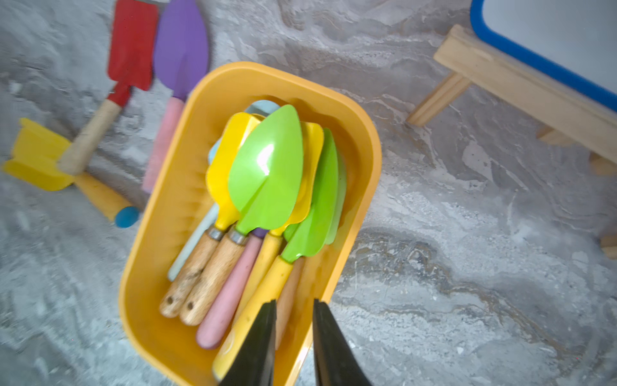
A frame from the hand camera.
- measured depth of pixel [421, 94]: 210 mm.
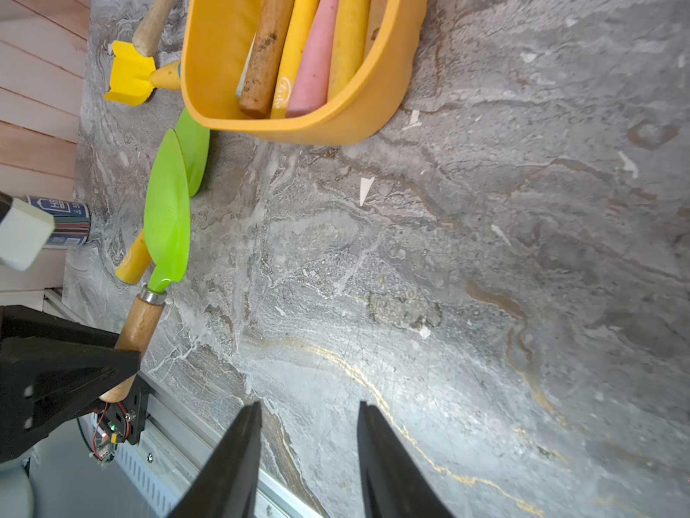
- measured depth of pixel [299, 262]: 228 mm.
